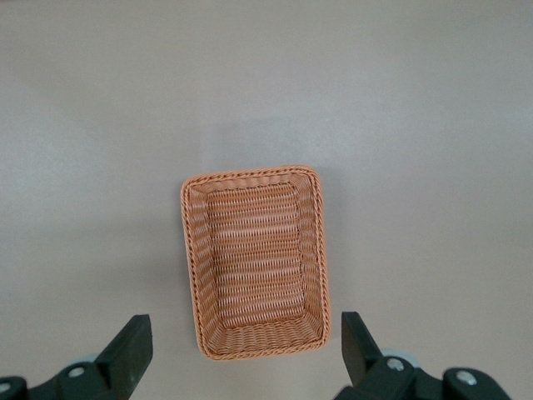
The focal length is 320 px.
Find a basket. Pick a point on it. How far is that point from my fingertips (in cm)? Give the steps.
Where the fingertips would meet: at (247, 318), depth ≈ 16.4 cm
Basket: at (254, 221), depth ≈ 62.3 cm
Forward = object depth − fingertip depth = 62.3 − 16.4 = 45.9 cm
Right of the fingertips ≈ -1.6 cm
Down from the fingertips ≈ -2.1 cm
Distance = √(forward² + right² + down²) = √(45.9² + (-1.6)² + (-2.1)²) = 46.0 cm
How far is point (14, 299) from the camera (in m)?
0.625
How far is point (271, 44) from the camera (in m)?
0.596
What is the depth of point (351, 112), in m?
0.612
